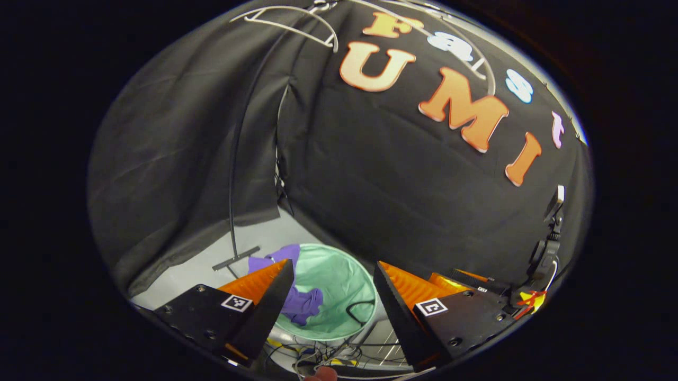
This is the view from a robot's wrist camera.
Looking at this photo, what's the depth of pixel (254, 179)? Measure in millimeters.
Pixel (254, 179) sits about 915 mm away.

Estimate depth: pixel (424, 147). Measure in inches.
About 28.0 in from the camera.

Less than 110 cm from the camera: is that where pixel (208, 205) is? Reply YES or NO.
YES.

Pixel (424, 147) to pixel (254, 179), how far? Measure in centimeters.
Somewhere around 94.2 cm.

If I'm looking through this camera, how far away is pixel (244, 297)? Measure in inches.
Somewhere near 3.0 in.

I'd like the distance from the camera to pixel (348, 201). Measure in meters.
Its depth is about 1.021 m.

